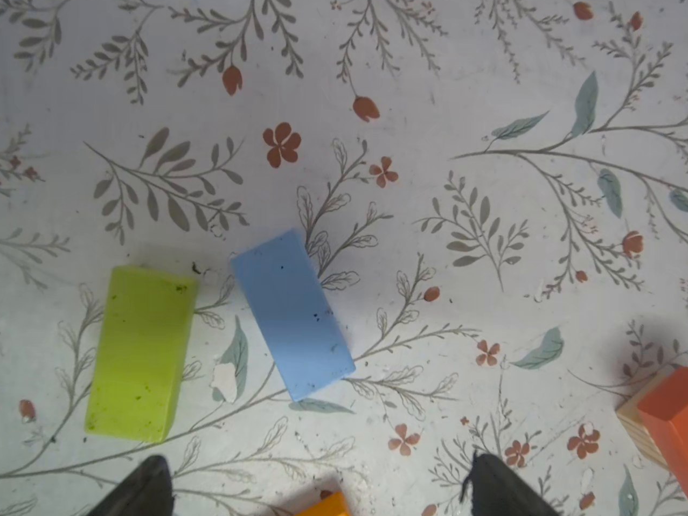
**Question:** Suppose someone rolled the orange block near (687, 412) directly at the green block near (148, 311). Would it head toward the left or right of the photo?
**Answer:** left

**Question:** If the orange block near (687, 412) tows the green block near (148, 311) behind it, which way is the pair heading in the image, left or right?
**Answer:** right

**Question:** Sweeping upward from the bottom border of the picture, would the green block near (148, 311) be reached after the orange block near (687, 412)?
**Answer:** yes

